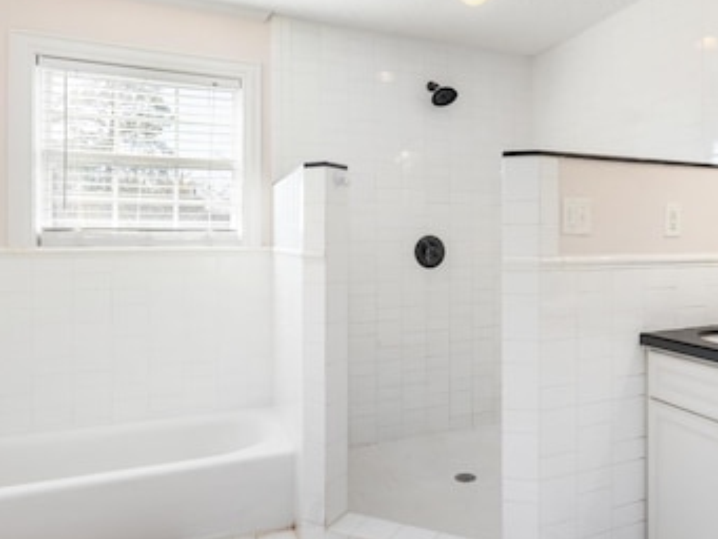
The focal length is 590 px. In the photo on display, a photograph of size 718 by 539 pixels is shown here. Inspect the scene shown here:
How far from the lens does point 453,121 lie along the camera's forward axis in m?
3.62

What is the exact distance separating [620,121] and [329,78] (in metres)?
1.66

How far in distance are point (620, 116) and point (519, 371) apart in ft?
5.54

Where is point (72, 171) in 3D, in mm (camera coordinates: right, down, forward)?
(-1372, -500, 3188)

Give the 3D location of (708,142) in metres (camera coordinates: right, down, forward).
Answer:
(1.54, -0.56, 2.34)

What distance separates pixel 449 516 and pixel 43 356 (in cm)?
205

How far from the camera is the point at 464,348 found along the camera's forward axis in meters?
3.72

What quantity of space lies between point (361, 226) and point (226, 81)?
1.08 metres

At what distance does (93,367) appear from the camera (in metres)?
3.22

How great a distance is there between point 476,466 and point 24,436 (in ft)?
7.05

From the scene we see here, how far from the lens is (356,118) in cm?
348

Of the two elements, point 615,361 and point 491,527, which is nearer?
point 615,361

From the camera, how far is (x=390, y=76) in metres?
3.51

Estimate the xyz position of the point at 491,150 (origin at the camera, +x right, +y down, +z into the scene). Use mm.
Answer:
(872, -777, 3711)

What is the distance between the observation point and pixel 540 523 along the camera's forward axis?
6.58ft

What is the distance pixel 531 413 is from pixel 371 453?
160 cm

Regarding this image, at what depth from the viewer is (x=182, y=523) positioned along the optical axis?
8.74ft

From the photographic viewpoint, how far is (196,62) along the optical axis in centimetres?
327

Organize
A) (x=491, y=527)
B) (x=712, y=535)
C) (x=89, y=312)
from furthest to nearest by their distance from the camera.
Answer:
(x=89, y=312) → (x=491, y=527) → (x=712, y=535)

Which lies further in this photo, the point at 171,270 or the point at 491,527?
the point at 171,270

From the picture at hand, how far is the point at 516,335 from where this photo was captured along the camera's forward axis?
6.53ft

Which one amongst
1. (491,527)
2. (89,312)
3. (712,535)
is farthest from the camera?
(89,312)

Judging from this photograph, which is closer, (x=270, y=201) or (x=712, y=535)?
(x=712, y=535)
